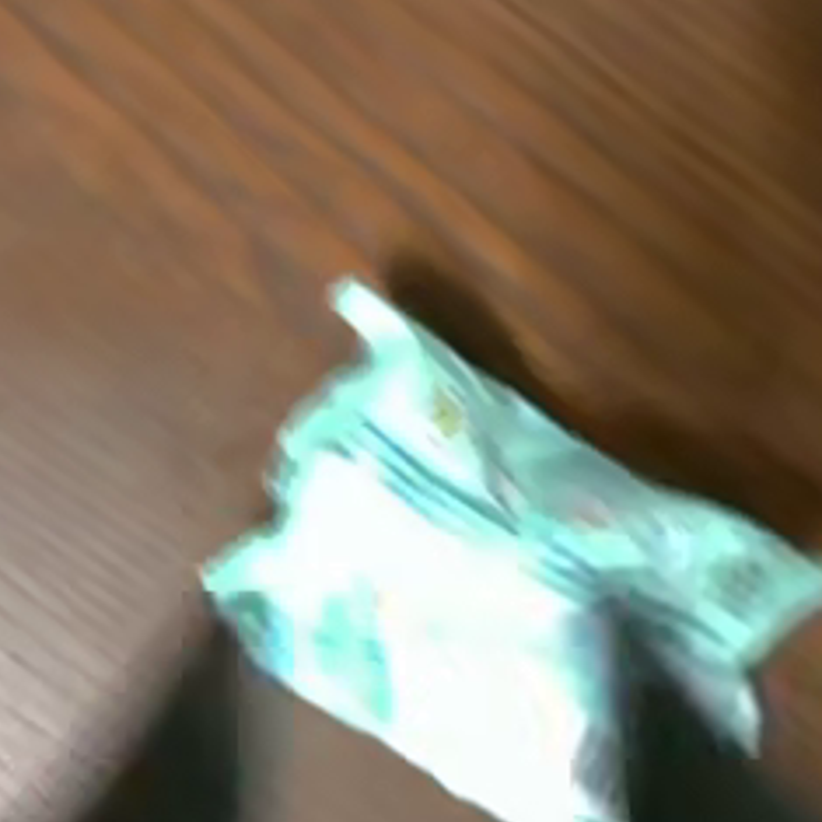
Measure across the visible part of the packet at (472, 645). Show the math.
True size: about 6.9 cm
Edge pixels: (406, 758), (587, 450)
Apparent size = sqrt((587 - 406)^2 + (758 - 450)^2) = 357 px
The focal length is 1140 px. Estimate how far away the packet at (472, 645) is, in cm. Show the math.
Depth = focal length * true size / apparent size = 1140 * 6.9 / 357 = 22.0 cm
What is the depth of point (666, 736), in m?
0.074
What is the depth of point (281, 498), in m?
0.224
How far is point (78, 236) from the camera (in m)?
0.246
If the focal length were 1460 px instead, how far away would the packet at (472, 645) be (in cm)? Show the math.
Depth = focal length * true size / apparent size = 1460 * 6.9 / 357 = 28.2 cm
